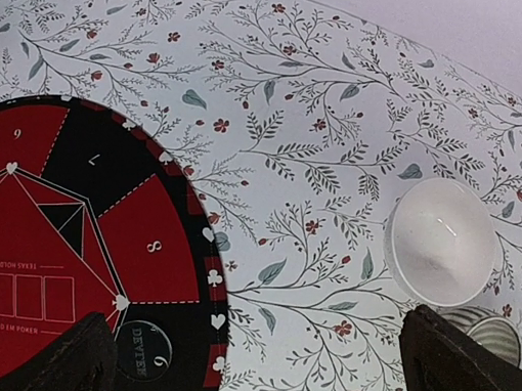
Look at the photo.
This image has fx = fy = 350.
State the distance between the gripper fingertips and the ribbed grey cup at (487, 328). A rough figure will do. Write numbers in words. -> Twenty-six centimetres
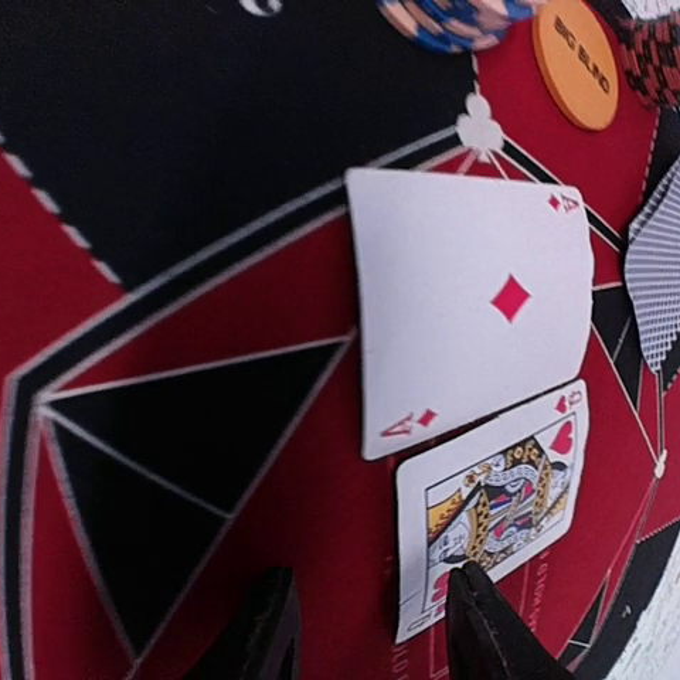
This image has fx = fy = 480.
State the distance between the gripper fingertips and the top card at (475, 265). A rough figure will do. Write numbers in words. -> Seven centimetres
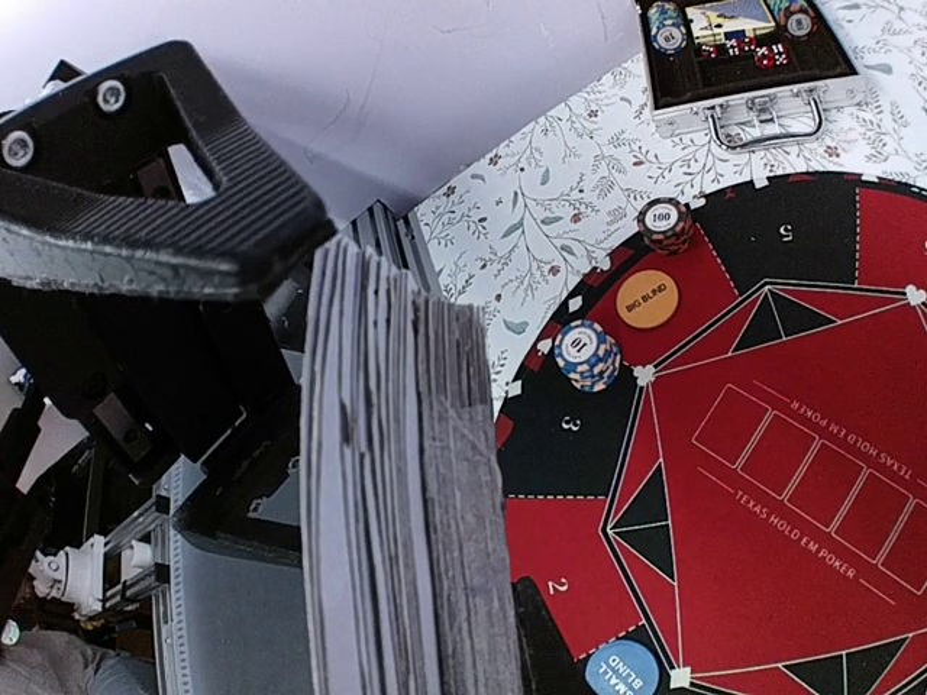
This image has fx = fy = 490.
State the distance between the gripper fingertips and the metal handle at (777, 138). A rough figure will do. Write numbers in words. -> Forty-two centimetres
